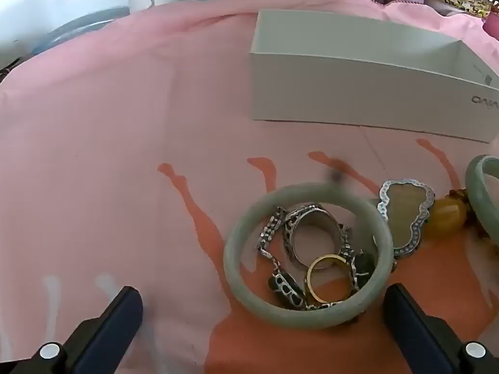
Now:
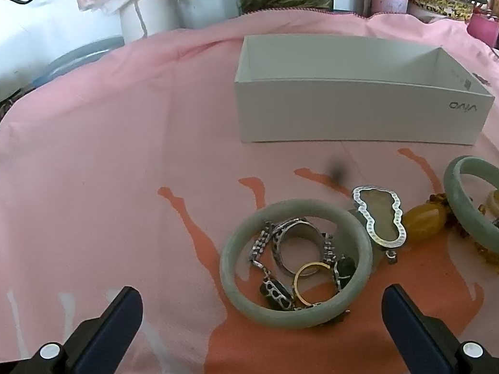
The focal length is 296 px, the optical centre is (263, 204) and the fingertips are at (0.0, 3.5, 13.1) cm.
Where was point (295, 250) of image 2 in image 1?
[308, 239]
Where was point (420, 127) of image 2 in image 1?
[441, 118]
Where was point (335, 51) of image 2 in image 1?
[354, 32]
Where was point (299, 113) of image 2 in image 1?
[317, 91]
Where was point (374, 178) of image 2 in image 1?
[393, 167]
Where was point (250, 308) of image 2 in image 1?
[258, 305]
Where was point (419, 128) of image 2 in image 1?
[439, 120]
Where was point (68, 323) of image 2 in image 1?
[53, 310]
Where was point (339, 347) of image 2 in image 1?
[353, 351]
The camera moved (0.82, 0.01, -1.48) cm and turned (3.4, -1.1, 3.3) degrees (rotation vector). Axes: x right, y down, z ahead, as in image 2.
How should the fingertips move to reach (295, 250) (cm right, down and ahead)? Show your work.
In image 1: (308, 239)
Lens distortion: small
Corrected for the turn = (308, 239) rotated by (-3.4, 1.1, -3.3) degrees = (317, 254)
Shift in x = 317 - 295 = 22 px
Pixels from centre = 317 - 263 = 54 px
Depth = (focal length * move right - pixels from centre * move ahead) / shift = (296 * 0.82 - 54 * (-1.48)) / 22 = (242.72 - (-79.92)) / 22 = 322.64 / 22 = 14.7 cm
Right of the camera = (x - centre x) * depth / focal length = (295 - 263) * 14.7 / 296 = 1.6 cm
Down from the camera = (y - centre y) * depth / focal length = (250 - 204) * 14.7 / 296 = 2.3 cm
Offset = (right, down, depth) - fingertips = (1.6, 2.3, 14.7) - (0.0, 3.5, 13.1) = (1.6, -1.2, 1.6) cm
If I closed now, would that point be between the fingertips? no
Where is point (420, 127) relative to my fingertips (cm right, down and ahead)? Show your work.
In image 1: (441, 118)
Lens distortion: too large to triangulate
Depth ~ 17.6 cm
Right of the camera ~ 10.7 cm
Down from the camera ~ -5.3 cm
Offset = (right, down, depth) - fingertips = (10.7, -5.3, 17.6) - (0.0, 3.5, 13.1) = (10.7, -8.8, 4.5) cm
If I closed now, would that point be between the fingertips? no
